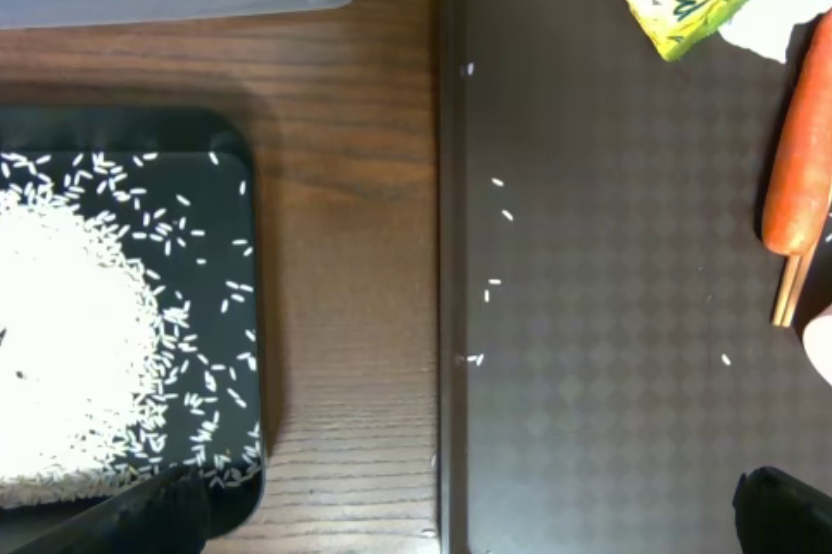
1. Q: lateral offset of the carrot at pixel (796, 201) from the end effector's fingertips. [mm]
Close to 166 mm to the right.
2. In the approach direction, what's the distance between the fingertips and the carrot? [mm]
Around 211 mm forward.
